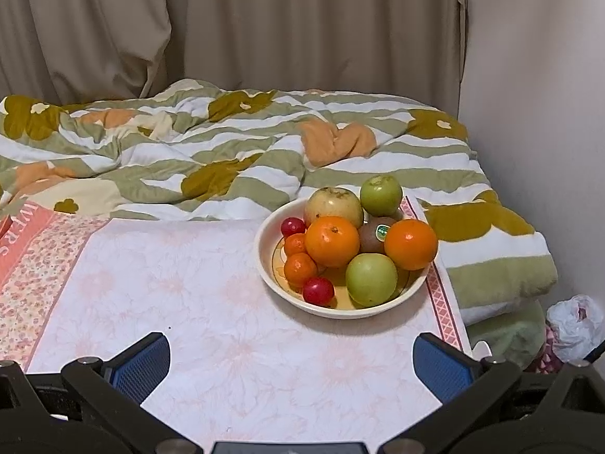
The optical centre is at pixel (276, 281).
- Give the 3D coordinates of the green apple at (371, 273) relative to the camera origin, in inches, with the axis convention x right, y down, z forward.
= (3.2, 1.1, 14.8)
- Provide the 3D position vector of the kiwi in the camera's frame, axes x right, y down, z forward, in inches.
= (3.7, -0.2, 16.8)
